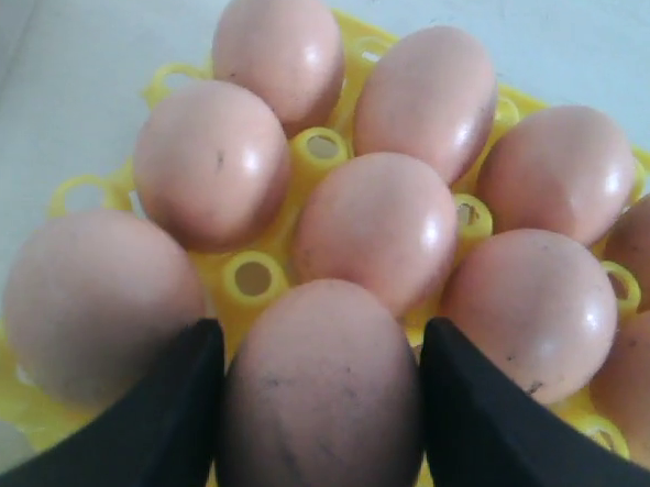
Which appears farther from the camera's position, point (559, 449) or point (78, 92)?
point (78, 92)

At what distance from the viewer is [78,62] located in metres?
0.214

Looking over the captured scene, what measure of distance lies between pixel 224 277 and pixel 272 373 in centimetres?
4.0

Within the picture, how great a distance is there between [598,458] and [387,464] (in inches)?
1.32

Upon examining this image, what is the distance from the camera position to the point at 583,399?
141 millimetres

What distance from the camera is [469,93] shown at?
0.145m

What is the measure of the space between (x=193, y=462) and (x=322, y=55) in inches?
4.19

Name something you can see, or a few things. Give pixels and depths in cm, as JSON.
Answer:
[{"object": "brown egg", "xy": [312, 413], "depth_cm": 9.1}]

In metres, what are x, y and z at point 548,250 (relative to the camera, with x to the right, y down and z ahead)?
(0.052, 0.001, 0.128)

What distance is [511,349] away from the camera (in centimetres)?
12.2

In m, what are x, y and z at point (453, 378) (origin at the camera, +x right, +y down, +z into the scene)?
(0.023, 0.024, 0.098)

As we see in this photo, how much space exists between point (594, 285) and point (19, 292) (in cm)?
12.2

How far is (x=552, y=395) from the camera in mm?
124

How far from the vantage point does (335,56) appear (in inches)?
6.05

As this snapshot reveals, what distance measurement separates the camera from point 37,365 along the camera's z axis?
10.8cm

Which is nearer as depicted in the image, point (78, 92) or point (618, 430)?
point (618, 430)

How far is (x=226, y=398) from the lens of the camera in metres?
0.104

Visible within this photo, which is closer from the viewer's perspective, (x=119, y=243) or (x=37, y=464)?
(x=37, y=464)
